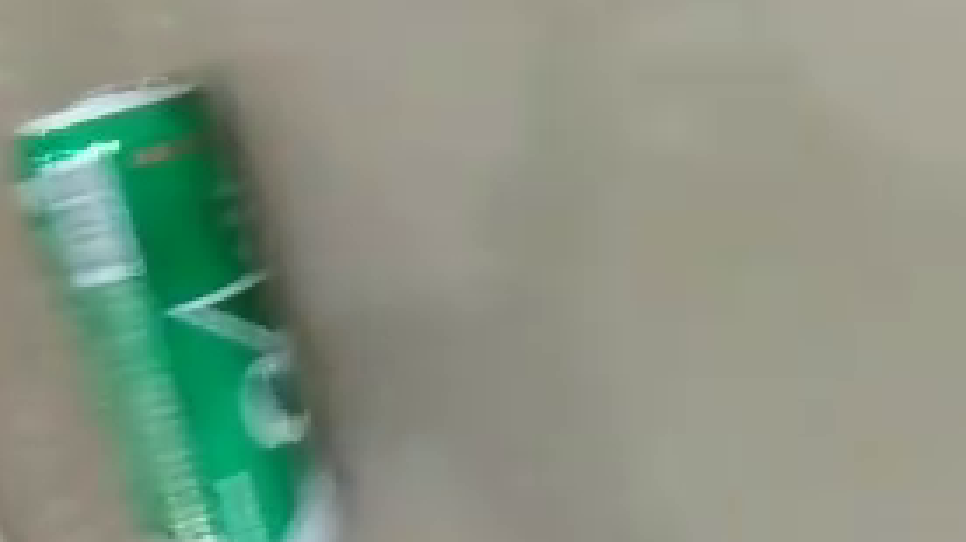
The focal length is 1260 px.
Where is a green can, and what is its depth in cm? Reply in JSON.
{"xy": [131, 187], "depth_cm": 27.5}
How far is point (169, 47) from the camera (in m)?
0.310
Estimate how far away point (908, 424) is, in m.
0.323
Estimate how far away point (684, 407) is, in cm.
32.8
